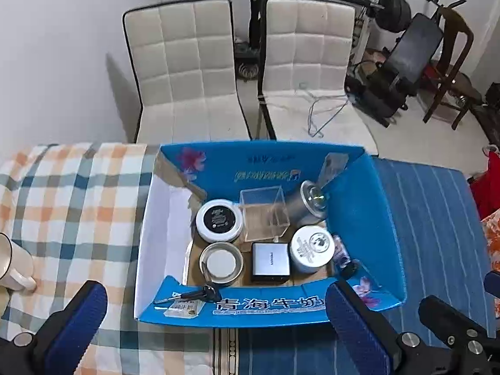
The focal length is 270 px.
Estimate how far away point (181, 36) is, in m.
0.842
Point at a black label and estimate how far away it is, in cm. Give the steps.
Pixel: (218, 219)
Edge pixels: (203, 219), (234, 219)
Size in pixels = 234 - 203 = 31 px
Actual size: about 4.9 cm
Depth = focal length * actual size / size in pixels = 270 * 4.9 / 31 = 42.7 cm
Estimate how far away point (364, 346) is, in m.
0.074
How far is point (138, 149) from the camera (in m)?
0.533
